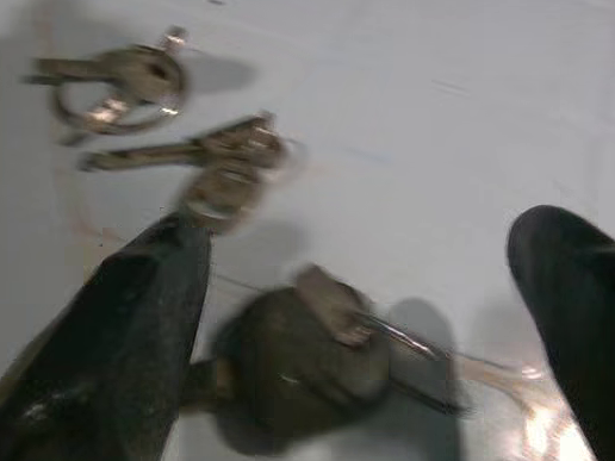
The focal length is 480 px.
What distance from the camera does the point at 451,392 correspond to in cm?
12.0

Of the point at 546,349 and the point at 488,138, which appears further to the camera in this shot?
the point at 488,138

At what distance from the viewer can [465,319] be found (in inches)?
5.05

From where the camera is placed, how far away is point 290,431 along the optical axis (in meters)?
0.106

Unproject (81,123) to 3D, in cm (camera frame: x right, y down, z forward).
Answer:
(-7.3, -3.5, 15.8)

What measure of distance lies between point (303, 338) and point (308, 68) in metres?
0.114

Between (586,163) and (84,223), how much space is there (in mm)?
164

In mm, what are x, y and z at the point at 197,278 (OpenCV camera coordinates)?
(-21, 9, 93)

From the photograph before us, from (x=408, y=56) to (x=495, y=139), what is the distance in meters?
0.050

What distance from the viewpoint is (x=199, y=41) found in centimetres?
18.4

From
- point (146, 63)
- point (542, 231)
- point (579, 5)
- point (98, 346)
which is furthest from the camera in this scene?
point (579, 5)

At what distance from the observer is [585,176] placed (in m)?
0.162

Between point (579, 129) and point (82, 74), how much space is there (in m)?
0.177

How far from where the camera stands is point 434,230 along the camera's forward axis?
0.486 feet

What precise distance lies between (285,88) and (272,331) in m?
0.101

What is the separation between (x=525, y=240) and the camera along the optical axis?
0.314 feet

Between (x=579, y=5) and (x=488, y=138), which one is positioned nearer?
(x=488, y=138)

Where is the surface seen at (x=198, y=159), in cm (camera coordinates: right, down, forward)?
(-3.4, -2.3, 15.4)

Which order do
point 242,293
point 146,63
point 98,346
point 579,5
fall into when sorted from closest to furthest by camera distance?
point 98,346, point 242,293, point 146,63, point 579,5

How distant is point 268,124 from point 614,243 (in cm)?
11.3

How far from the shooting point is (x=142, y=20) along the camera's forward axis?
18.8 centimetres

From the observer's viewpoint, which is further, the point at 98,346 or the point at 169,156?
the point at 169,156

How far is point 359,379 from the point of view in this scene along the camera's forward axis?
102mm
